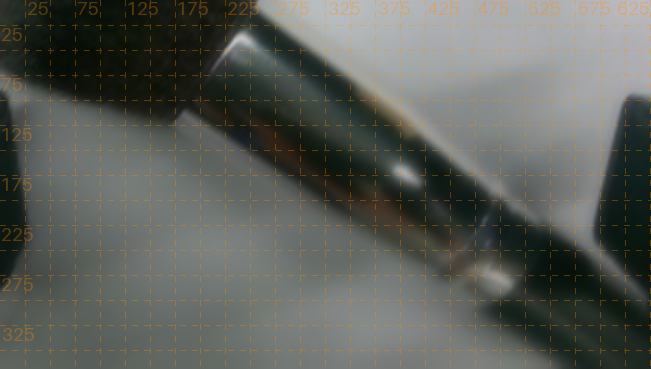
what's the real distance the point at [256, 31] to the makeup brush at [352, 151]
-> 19 mm.
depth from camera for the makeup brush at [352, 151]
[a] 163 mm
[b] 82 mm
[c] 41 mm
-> [b] 82 mm
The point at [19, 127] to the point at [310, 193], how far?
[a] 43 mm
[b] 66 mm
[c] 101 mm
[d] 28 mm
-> [a] 43 mm
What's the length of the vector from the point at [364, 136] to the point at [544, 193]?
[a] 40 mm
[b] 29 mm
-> [a] 40 mm
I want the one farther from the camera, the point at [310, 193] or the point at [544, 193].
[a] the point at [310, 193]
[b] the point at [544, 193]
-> [b] the point at [544, 193]
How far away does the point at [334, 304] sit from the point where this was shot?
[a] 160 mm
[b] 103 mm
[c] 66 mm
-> [b] 103 mm
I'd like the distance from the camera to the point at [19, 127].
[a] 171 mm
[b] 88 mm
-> [b] 88 mm
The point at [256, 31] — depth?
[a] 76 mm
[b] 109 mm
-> [a] 76 mm
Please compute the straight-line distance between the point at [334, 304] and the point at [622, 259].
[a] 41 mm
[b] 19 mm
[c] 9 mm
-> [a] 41 mm
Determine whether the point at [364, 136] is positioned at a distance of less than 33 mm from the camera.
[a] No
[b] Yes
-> [a] No
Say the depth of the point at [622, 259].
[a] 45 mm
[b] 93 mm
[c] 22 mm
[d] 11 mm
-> [b] 93 mm
